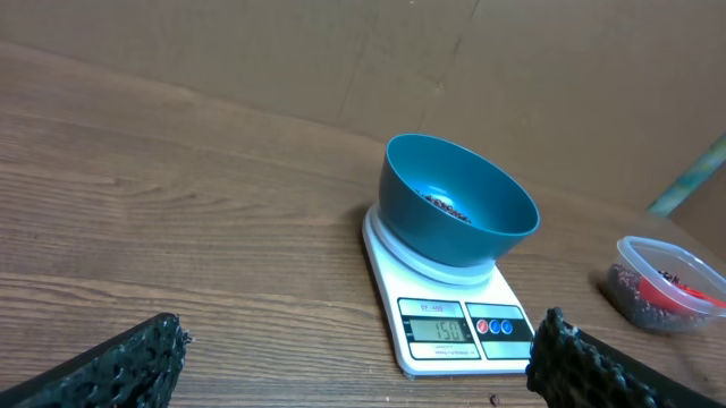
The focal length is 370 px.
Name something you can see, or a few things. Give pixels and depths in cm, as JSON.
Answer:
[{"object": "scale", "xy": [455, 329], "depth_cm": 32.2}, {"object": "bowl", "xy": [455, 204], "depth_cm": 44.9}]

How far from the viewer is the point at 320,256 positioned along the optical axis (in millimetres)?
361

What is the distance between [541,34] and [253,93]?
18.82 inches

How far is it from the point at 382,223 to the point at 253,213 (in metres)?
0.13

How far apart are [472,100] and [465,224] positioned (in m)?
0.42

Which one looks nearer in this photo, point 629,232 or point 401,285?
point 401,285

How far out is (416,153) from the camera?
17.07 inches

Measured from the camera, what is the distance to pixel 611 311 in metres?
0.47

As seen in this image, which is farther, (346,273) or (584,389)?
(346,273)

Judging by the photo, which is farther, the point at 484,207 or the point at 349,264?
the point at 484,207

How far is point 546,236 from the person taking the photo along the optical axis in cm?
58.1

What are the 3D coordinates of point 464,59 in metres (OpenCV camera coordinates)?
(0.164, -0.240, 0.604)

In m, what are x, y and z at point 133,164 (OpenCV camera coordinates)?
(-0.235, -0.041, 0.371)

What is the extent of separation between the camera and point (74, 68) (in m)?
0.48

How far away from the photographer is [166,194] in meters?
0.35

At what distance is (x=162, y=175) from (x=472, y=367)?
346 millimetres

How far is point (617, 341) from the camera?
0.42 metres

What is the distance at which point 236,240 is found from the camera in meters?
0.34
